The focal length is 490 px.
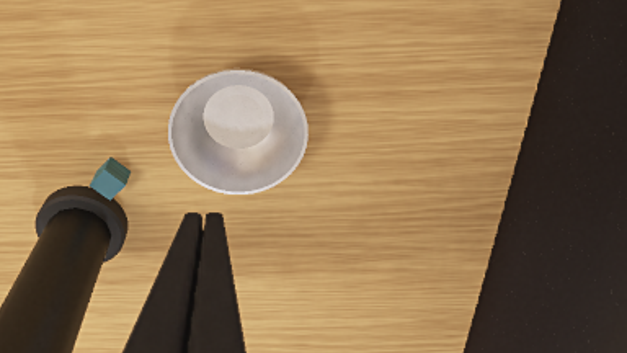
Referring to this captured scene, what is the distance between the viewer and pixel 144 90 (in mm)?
418

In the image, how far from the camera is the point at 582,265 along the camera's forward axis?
62.3 cm

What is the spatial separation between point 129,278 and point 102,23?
0.286 m

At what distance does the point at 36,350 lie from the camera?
12.36 inches

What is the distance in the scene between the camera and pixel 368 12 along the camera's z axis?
1.338 ft

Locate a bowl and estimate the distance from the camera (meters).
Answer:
(237, 131), 0.446 meters

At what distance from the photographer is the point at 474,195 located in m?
0.522

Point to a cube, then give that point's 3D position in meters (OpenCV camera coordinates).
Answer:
(110, 178), at (-0.189, 0.002, 0.433)

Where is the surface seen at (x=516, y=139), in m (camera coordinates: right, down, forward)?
(0.185, -0.035, 0.492)

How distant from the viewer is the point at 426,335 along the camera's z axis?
2.069ft

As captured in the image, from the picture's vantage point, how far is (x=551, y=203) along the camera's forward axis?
676 millimetres

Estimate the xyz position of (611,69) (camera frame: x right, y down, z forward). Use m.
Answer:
(0.302, -0.112, 0.558)

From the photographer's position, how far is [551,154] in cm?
67.0
